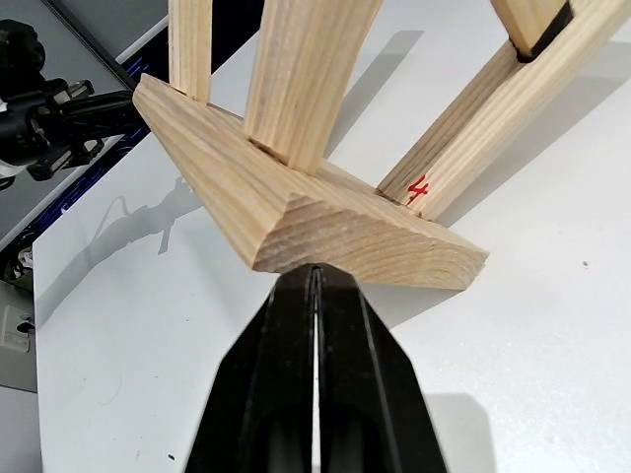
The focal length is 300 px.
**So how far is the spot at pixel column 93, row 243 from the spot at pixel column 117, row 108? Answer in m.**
0.277 m.

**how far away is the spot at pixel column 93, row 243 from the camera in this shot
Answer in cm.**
43.1 cm.

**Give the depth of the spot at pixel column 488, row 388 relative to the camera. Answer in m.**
0.143 m.

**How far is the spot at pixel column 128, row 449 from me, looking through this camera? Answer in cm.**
21.5 cm.

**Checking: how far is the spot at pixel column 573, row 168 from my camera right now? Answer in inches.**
7.1 in.

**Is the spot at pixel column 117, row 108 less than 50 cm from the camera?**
Yes.

